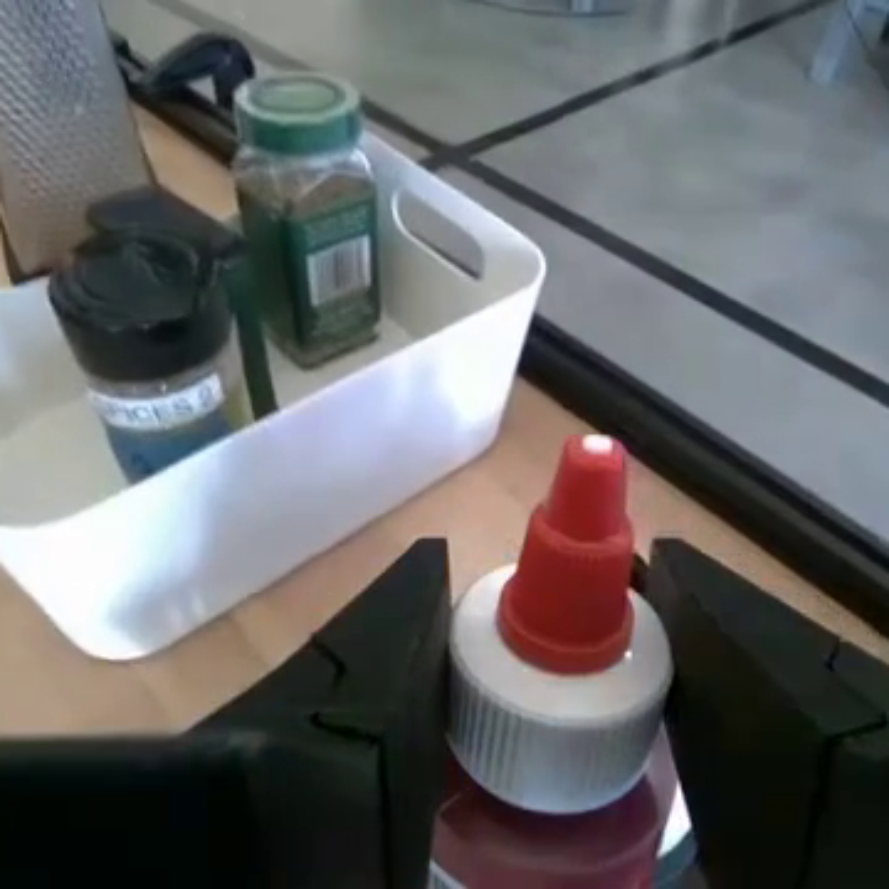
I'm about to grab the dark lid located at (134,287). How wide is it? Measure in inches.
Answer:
Approximately 1.6 inches.
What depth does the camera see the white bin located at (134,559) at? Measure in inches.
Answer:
8.5 inches.
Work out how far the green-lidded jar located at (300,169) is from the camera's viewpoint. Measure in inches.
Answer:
Around 11.5 inches.
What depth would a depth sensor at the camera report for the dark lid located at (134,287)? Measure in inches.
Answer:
Maybe 8.3 inches.
